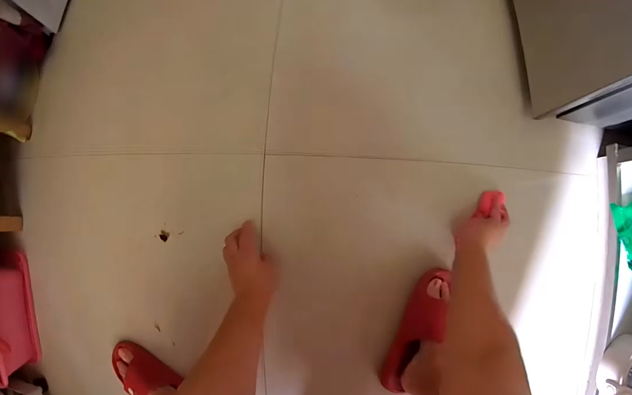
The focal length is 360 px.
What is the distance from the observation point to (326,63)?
0.69 metres

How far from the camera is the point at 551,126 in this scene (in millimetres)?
628

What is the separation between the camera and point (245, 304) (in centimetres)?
49.3

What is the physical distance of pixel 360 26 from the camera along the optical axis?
0.69 m

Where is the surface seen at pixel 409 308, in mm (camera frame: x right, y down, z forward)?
(165, 200, 606)

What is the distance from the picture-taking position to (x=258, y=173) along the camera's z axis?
0.66 m

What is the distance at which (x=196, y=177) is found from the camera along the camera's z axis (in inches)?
26.18

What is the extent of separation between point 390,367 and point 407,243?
238 mm

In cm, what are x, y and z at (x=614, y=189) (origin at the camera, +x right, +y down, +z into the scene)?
(63.0, -2.1, 55.9)

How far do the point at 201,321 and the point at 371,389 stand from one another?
0.36 m

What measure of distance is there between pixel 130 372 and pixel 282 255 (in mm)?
407

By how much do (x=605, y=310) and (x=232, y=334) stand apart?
743 mm

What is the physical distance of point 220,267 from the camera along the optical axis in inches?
25.12

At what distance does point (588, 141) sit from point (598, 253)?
271 mm

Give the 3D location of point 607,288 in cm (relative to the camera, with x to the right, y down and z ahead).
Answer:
(61.9, 19.7, 55.6)

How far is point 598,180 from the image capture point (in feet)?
2.10

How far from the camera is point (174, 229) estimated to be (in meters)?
0.65
